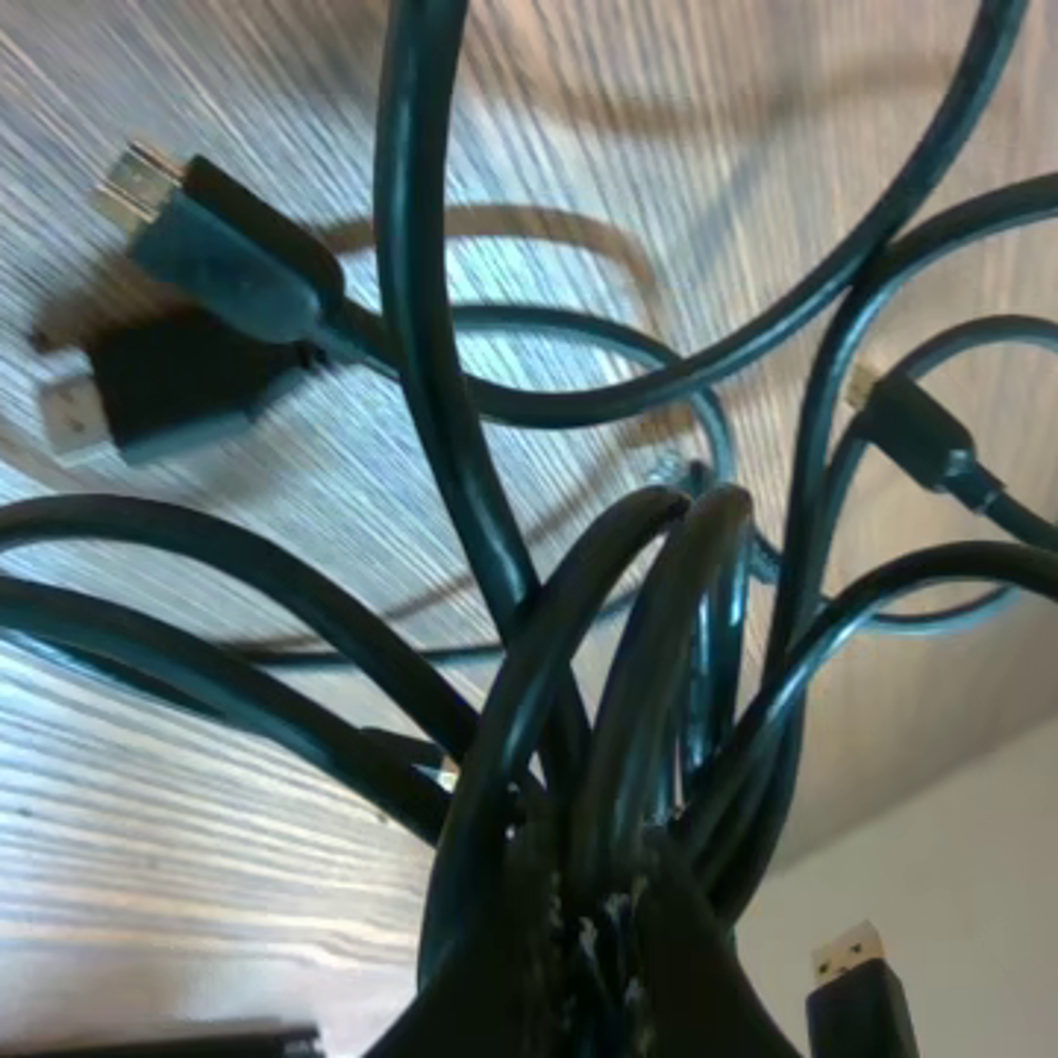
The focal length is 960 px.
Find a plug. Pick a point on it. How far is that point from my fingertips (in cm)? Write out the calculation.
Where the fingertips would meet: at (588, 869), depth ≈ 9.5 cm
Plug: at (180, 380), depth ≈ 15.5 cm
Forward = object depth - fingertip depth = 15.5 - 9.5 = 6.0 cm
Right of the fingertips ≈ -6.7 cm
Down from the fingertips ≈ -5.8 cm
Distance = sqrt(forward^2 + right^2 + down^2) = sqrt(6.0^2 + (-6.7)^2 + (-5.8)^2) = 10.7 cm
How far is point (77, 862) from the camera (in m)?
0.29
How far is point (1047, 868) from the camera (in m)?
0.87
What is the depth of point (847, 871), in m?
0.92
